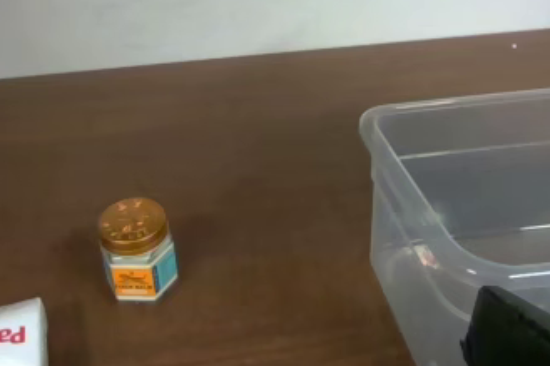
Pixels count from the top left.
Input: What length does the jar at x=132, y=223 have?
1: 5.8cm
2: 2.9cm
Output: 1: 5.8cm
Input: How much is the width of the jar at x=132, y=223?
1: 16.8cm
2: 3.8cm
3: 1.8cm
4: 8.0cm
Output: 2: 3.8cm
